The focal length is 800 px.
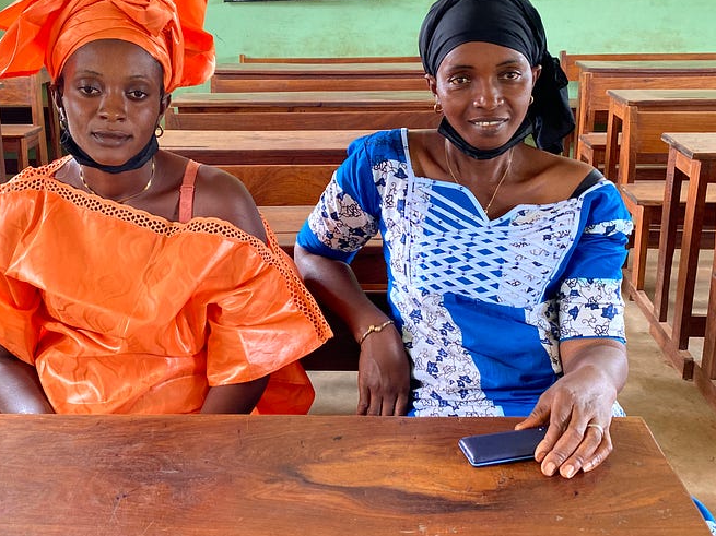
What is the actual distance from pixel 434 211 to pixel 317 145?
141cm

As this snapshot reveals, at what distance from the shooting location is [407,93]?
13.0ft

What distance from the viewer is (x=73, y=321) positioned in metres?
1.27

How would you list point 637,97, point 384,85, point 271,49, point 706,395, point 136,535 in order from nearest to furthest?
point 136,535, point 706,395, point 637,97, point 384,85, point 271,49

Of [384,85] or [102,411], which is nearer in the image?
[102,411]

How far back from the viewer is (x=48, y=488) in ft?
2.73

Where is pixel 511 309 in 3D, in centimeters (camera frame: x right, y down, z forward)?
(25, 7, 137)

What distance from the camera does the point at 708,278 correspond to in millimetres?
3833

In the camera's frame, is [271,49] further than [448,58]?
Yes

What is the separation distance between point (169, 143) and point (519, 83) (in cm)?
177

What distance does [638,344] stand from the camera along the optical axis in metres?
3.16

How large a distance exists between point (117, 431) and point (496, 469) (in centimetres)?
43

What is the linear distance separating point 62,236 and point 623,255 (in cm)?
91

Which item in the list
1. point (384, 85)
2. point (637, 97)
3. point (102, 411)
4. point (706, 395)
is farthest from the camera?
point (384, 85)

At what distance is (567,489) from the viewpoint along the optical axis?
86cm

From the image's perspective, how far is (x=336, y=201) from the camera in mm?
1453

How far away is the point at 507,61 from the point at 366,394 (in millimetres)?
602

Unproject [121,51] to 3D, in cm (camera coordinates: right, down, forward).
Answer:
(-38, -34, 124)

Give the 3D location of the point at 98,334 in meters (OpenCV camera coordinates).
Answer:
(-0.42, 0.11, 1.29)

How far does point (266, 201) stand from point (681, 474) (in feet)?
4.60

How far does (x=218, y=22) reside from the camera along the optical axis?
622 cm

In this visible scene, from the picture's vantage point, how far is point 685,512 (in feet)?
2.71

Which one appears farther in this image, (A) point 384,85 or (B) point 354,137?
(A) point 384,85
